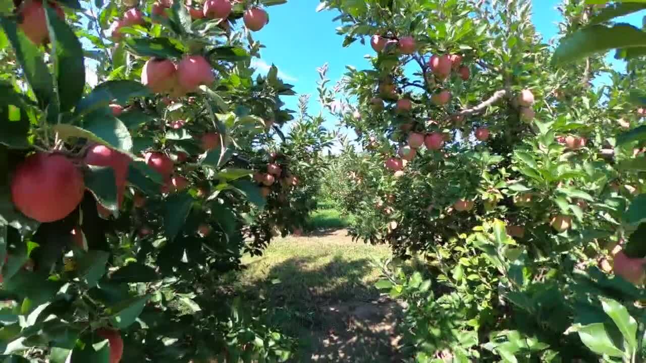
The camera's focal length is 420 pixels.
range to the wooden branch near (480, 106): 138.7 centimeters
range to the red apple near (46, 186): 43.8 centimeters
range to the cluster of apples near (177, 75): 73.3 centimeters
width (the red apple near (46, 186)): 8.0 centimeters
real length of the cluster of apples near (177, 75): 12.3 centimeters
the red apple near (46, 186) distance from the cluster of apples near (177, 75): 35.4 centimeters
